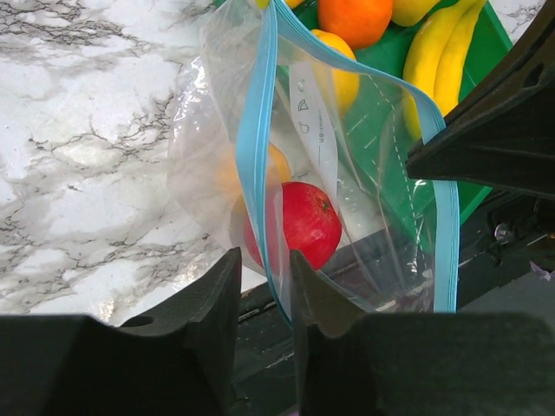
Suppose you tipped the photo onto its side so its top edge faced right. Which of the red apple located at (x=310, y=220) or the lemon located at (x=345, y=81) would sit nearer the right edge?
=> the lemon
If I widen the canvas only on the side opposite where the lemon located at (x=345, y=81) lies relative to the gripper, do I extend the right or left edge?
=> left
